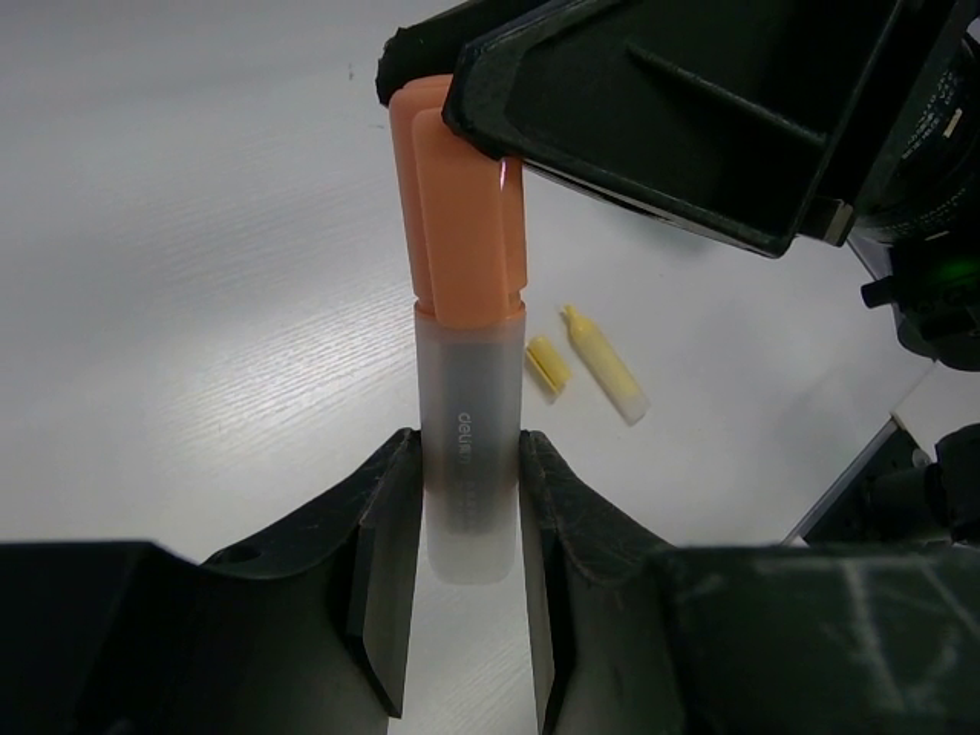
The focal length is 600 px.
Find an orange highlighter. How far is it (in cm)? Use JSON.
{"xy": [461, 198], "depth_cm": 10.7}
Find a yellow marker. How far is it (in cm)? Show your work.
Position in the image: (590, 343)
Edge pixels: (565, 309), (642, 417)
Apparent size = √((642 − 565)² + (417 − 309)²) = 133 px
Real size ≈ 10.4 cm
Distance = focal length × real size ÷ apparent size = 600 × 10.4 ÷ 133 = 46.9 cm
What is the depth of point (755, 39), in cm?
11.4
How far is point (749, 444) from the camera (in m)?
0.51
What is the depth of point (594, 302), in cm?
49.3
